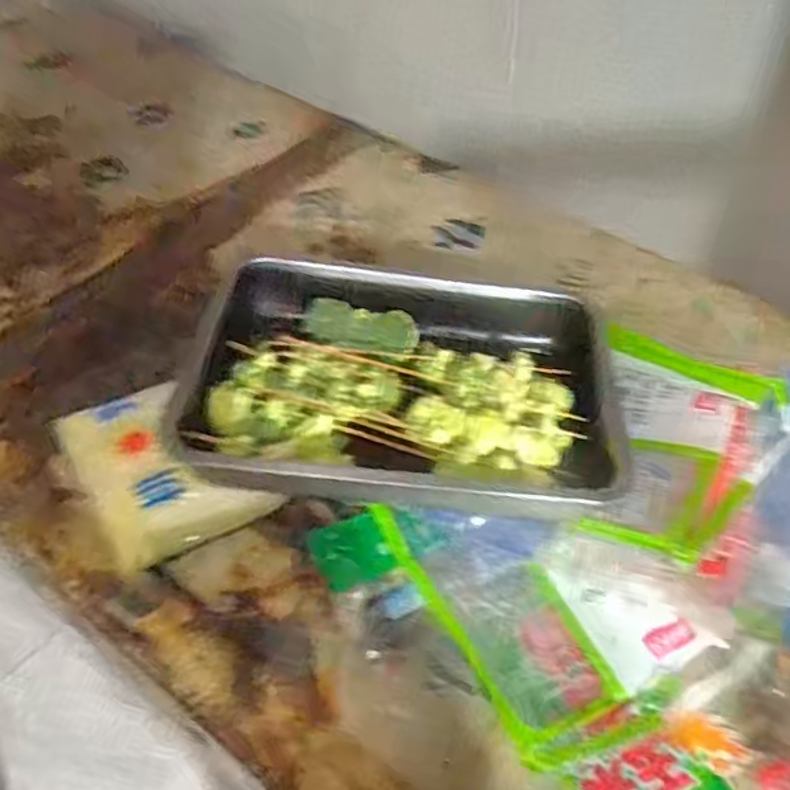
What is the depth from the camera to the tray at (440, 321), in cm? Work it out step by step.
Edges: (170, 397), (629, 447)
Physical span parallel to the image plane: about 45.1 cm
Apparent span = sqrt((629 - 170)^2 + (447 - 397)^2) = 462 px
Focal length: about 740 px
Depth = focal length * physical span / apparent span = 740 * 45.1 / 462 = 72.2 cm
